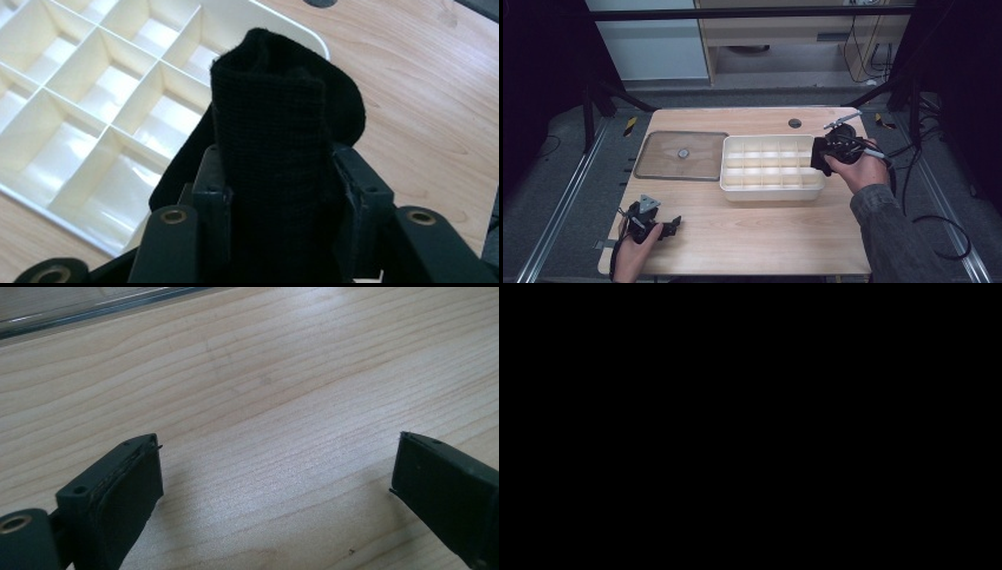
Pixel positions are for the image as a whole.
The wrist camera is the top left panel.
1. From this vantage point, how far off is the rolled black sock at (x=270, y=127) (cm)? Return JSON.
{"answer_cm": 7.1}
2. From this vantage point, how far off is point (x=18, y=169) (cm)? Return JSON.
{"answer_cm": 24.1}
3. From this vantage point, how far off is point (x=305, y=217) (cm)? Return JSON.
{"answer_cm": 7.7}
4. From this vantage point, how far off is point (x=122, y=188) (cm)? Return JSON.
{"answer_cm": 25.3}
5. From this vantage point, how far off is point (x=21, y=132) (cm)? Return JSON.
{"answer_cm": 22.5}
